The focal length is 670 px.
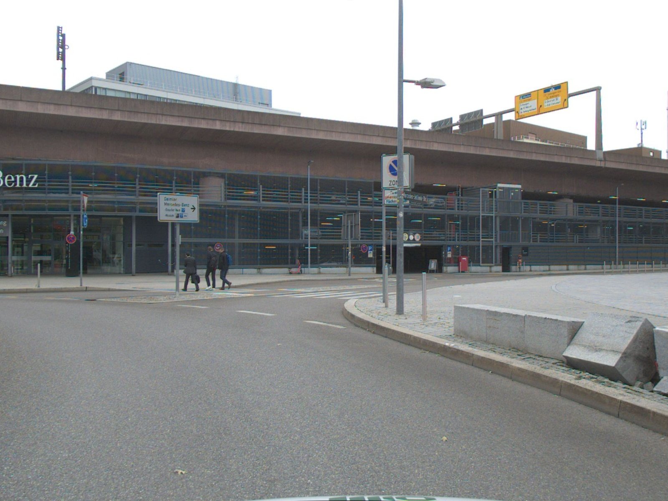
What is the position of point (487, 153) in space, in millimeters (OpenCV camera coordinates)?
(14259, -8581, 62319)

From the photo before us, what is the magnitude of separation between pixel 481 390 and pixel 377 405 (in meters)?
1.49

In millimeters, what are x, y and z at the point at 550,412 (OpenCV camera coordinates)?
(2167, 1546, 6709)

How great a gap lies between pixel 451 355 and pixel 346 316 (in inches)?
231

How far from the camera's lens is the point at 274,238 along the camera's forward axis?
2217 inches

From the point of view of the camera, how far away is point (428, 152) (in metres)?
60.8

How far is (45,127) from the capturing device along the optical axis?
47.7 m

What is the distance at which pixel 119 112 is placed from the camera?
4671 centimetres

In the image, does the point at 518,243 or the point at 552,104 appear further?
the point at 552,104

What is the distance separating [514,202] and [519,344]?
179 feet

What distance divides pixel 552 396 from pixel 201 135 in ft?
154

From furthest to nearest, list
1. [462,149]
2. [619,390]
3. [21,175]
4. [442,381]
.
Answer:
[462,149], [21,175], [442,381], [619,390]

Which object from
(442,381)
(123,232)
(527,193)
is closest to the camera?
(442,381)

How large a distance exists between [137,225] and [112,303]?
30259mm

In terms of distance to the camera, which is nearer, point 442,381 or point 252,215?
point 442,381

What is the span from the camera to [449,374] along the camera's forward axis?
8763mm

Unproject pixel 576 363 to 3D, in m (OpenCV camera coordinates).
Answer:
(3.09, 1.37, 8.53)

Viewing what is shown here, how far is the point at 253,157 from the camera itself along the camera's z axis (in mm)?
55573

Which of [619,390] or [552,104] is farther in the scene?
[552,104]

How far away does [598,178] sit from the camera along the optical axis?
76175 millimetres

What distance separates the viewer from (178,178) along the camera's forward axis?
57.0m

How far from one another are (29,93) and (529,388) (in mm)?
43967

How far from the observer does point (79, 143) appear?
4942cm
